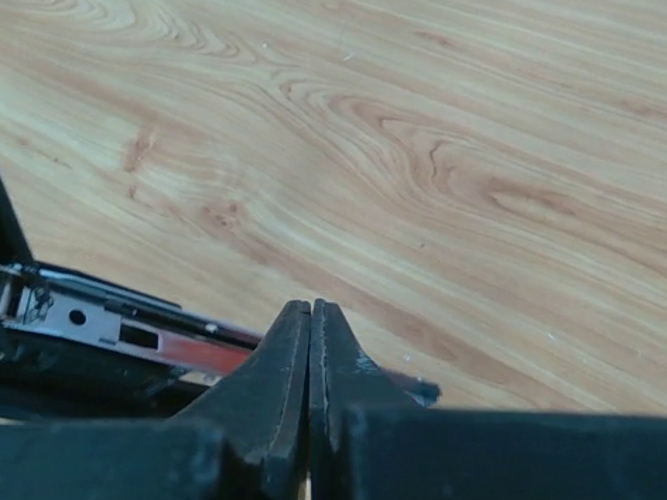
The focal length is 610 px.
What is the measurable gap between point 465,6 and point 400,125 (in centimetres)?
9.7

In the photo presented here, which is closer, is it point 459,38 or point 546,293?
point 546,293

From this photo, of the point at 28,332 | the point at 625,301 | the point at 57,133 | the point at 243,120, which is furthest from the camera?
the point at 57,133

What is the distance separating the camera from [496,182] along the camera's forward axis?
35.4 cm

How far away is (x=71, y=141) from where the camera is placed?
440 millimetres

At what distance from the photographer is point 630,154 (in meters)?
0.342

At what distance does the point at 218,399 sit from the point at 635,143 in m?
0.326

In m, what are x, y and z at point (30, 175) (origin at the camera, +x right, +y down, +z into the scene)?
(-0.224, -0.055, 0.437)

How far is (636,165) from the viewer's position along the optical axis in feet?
1.112

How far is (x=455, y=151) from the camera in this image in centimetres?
36.7

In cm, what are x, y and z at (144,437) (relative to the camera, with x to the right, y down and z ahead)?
(-1.1, 1.0, 3.3)

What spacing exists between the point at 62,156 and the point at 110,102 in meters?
0.053

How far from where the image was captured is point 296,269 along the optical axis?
1.189ft

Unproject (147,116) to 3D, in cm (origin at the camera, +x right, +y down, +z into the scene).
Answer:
(-13.4, -9.6, 43.2)

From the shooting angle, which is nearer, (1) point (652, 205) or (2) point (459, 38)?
(1) point (652, 205)

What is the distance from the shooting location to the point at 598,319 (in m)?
0.315

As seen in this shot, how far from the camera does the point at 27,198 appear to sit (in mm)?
430

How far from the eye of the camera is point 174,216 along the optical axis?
0.396 m

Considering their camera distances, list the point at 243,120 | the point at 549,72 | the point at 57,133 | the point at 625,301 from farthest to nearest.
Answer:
the point at 57,133
the point at 243,120
the point at 549,72
the point at 625,301

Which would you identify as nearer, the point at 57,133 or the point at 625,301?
the point at 625,301

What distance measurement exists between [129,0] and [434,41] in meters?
0.253

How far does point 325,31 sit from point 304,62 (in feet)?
0.092

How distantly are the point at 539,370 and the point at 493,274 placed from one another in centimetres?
5.6
